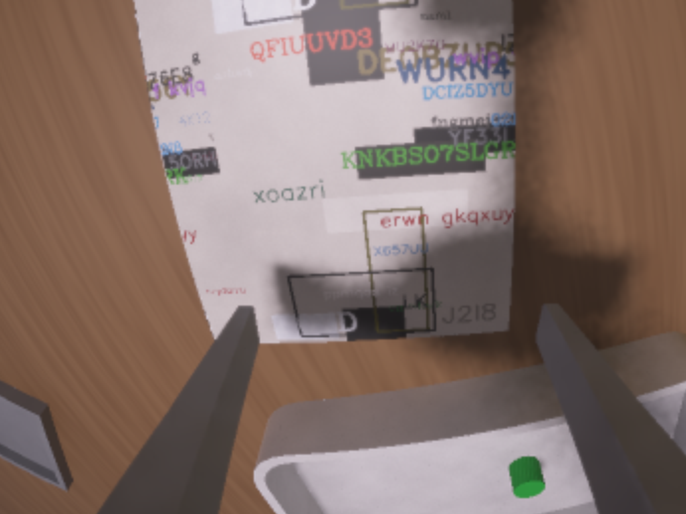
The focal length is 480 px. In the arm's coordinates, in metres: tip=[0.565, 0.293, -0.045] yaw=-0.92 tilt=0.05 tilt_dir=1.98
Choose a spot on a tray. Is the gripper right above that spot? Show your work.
Tray: at (462, 483)
Going straight down, the gripper lands at: (400, 280)
Offset right in the image ~ 0.045 m
Offset up in the image ~ -0.167 m
Image right, in the arm's axes = (cos(yaw), sin(yaw)) = (cos(-0.92), sin(-0.92)) = (0.606, -0.796)
Image up, in the arm's axes = (-sin(yaw), cos(yaw)) = (0.796, 0.606)
Move = offset right * image right + offset up * image up = 0.045 * (0.606, -0.796) + (-0.167) * (0.796, 0.606) = (-0.106, -0.137) m
New position = tip + move = (0.565, 0.293) + (-0.106, -0.137) = (0.459, 0.156) m
Length of the move = sqrt((-0.106)**2 + (-0.137)**2) = 0.173 m
Lined up (within 0.02 m)? 0.173 >= 0.02, so no
